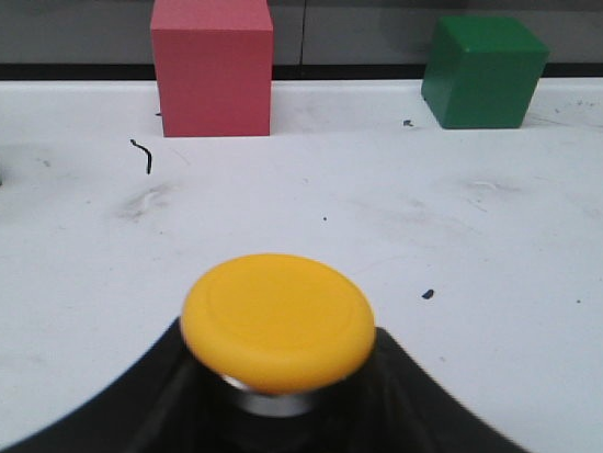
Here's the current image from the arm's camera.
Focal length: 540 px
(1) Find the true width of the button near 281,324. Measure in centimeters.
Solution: 3.7 cm.
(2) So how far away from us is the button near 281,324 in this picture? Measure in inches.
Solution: 3.9 in.
